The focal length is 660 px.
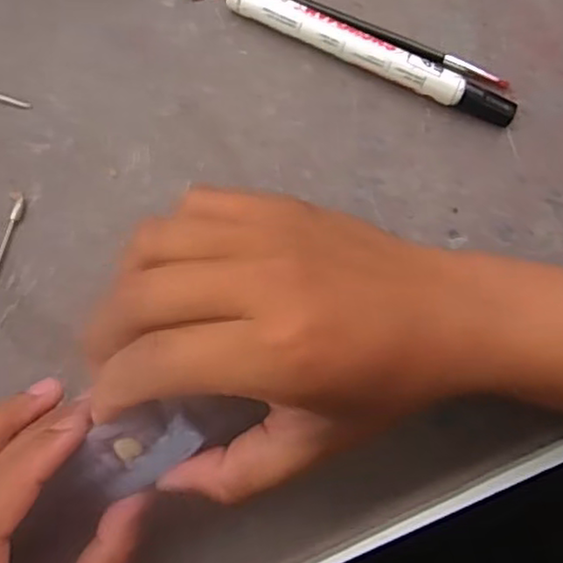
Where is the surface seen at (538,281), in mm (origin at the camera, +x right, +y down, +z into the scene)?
(98, 0, 250)

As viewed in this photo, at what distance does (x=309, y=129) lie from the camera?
0.308m

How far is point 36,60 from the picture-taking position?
31.3 cm

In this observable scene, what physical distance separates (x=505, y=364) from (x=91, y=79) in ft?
0.741

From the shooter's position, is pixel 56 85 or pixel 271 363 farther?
pixel 56 85

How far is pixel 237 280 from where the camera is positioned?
20.8 cm

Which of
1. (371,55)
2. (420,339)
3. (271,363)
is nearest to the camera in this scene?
(271,363)

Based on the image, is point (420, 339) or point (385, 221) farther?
point (385, 221)

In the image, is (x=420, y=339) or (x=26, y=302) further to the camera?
(x=26, y=302)

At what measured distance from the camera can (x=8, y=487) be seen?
226mm

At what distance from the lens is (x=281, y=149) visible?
12.16 inches

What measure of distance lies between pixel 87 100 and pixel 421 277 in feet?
0.596

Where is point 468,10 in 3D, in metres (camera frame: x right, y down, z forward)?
(0.092, -0.133, 0.309)

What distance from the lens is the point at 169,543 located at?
28.1 cm

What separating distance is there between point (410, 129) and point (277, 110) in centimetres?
6.4

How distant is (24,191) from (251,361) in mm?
168

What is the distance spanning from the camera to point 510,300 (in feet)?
0.800

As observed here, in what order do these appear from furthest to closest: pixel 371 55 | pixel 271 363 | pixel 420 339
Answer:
pixel 371 55 > pixel 420 339 > pixel 271 363

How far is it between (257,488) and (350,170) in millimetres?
147

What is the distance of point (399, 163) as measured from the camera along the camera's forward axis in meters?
0.307

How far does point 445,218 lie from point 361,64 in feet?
0.270

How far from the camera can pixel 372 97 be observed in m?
0.308

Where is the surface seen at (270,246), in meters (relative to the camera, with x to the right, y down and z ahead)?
(-0.003, -0.012, 0.216)
